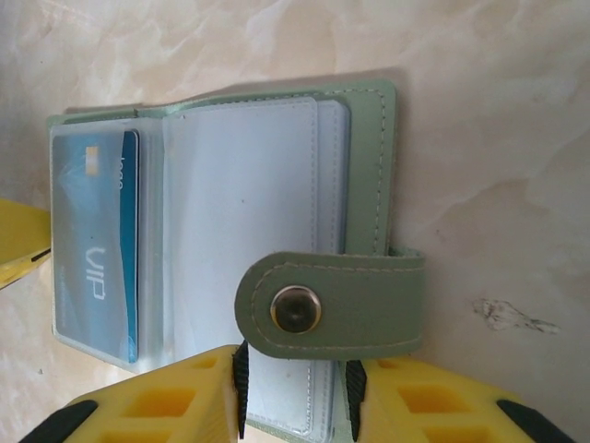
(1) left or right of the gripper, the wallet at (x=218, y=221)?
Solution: left
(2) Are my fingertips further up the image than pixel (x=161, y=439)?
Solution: yes
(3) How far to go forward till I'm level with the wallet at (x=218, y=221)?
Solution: ~3.1cm
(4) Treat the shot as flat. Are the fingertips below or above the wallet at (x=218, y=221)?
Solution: below
